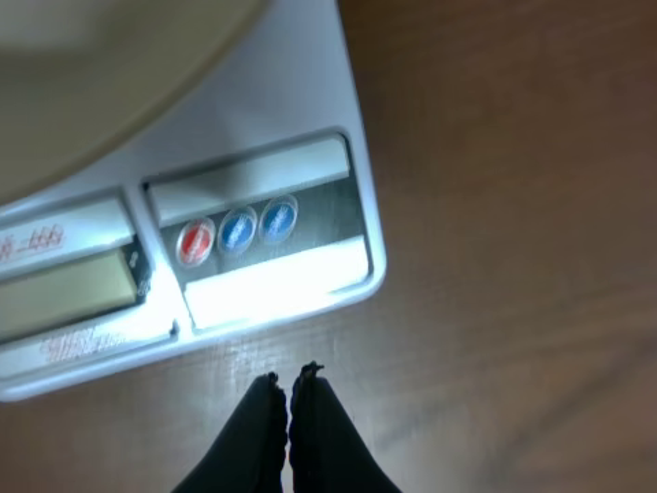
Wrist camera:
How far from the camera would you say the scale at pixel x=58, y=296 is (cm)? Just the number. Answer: 14.0
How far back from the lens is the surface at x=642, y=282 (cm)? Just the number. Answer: 20.4
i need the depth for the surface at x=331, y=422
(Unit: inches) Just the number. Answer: 3.0
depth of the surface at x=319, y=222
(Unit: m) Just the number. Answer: 0.152
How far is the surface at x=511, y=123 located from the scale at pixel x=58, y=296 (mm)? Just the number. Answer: 176
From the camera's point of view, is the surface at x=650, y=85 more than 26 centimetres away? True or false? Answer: False.
